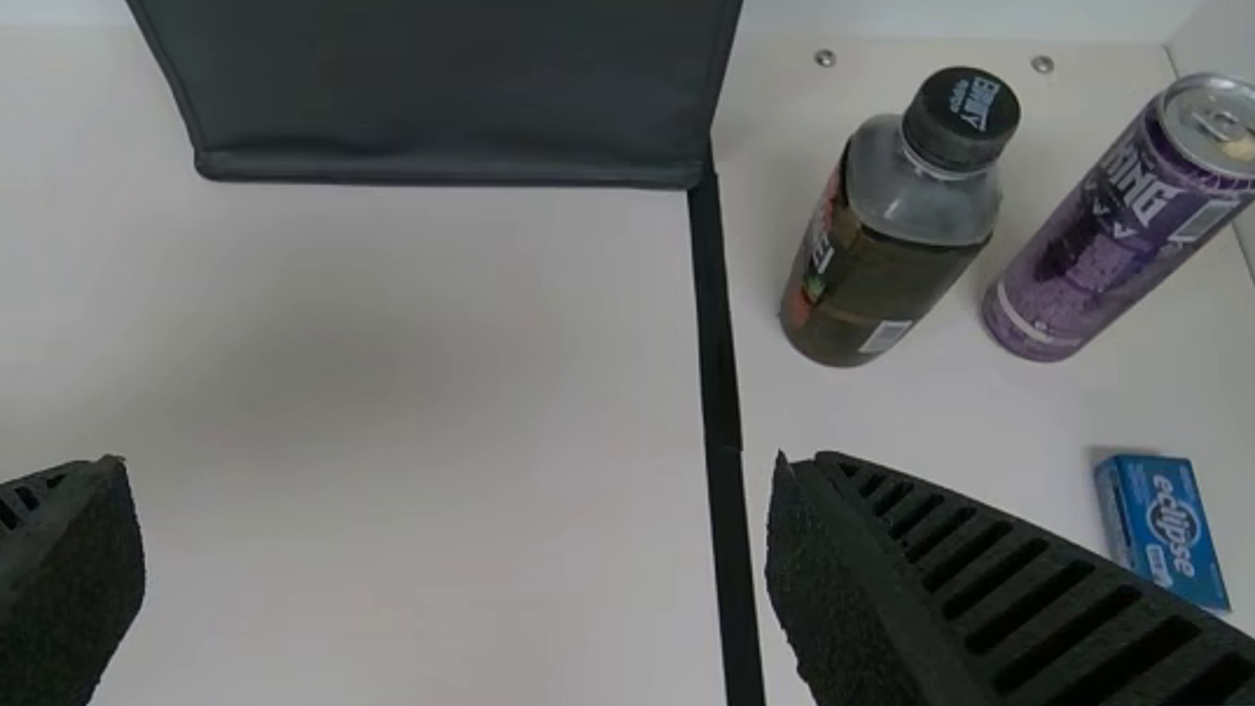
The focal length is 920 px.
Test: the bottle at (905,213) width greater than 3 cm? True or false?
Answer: True.
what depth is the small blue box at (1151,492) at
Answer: 44.4 cm.
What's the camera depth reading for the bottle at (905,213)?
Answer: 38.3 cm.
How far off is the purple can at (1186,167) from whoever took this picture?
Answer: 36.6 cm.
